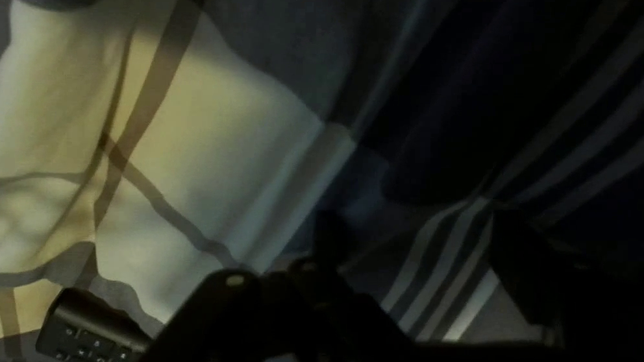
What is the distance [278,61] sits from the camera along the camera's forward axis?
14.5 centimetres

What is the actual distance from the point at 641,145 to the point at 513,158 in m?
0.035

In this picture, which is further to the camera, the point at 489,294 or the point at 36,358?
the point at 36,358

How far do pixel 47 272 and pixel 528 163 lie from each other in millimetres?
251

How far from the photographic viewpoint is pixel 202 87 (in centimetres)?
16.0

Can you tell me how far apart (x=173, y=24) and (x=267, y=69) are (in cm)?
3.3

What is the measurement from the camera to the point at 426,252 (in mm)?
170

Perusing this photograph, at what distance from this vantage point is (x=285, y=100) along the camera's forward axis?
0.495 ft

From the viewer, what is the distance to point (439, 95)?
5.56 inches

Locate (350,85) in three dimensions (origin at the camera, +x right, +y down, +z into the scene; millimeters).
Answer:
(9, -29, 145)

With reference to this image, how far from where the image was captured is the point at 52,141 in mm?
172

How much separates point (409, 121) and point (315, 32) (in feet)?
0.131

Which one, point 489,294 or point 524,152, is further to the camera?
point 489,294

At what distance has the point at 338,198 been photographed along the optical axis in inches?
6.64

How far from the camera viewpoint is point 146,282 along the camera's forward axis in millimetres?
222

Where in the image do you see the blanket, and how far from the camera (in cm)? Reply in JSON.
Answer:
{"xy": [450, 270], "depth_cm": 17.5}

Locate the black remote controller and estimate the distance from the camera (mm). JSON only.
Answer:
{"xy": [96, 336], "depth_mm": 296}

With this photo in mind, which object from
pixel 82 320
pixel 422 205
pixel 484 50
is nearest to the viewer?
pixel 484 50

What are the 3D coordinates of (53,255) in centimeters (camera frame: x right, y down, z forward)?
(-13.4, 3.7, 24.0)
